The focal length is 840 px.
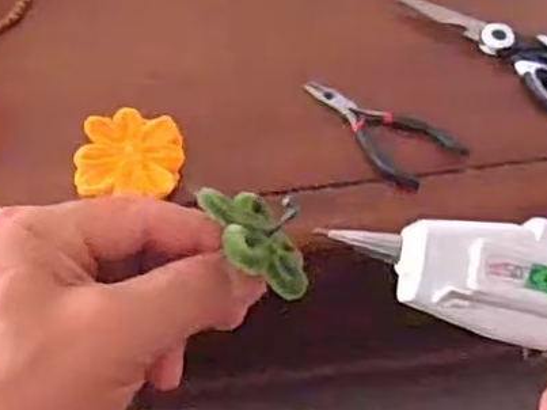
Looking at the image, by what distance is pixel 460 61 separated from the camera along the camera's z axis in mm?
706

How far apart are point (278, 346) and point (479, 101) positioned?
399 mm

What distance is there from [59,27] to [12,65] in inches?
2.62

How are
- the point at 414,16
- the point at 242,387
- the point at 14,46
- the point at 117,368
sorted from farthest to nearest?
the point at 242,387 > the point at 14,46 > the point at 414,16 > the point at 117,368

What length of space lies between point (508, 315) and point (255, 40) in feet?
2.505

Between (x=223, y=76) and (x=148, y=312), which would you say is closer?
(x=148, y=312)

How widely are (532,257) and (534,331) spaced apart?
2.2 cm

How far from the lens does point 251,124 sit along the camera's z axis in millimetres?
986

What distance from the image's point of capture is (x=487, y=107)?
0.699 m

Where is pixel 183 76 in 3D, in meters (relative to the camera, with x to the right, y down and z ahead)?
(-0.105, -0.150, 0.971)

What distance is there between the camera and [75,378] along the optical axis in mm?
251

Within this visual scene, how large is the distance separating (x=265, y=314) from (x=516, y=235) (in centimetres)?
71.0

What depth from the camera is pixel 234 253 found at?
0.281 m

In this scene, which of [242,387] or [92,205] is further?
[242,387]

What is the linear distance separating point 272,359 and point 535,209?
38.3 centimetres

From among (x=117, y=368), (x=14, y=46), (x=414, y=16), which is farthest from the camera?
(x=14, y=46)

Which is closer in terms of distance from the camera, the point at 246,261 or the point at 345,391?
the point at 246,261

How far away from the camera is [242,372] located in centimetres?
97.1

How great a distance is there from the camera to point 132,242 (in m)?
0.289

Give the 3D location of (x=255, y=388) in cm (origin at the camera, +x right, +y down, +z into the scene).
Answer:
(-2.3, 20.5, 97.1)

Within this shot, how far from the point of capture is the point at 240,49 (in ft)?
3.239

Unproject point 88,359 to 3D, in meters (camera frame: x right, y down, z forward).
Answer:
(-0.056, 0.047, 0.253)

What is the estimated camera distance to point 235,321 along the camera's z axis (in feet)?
1.012
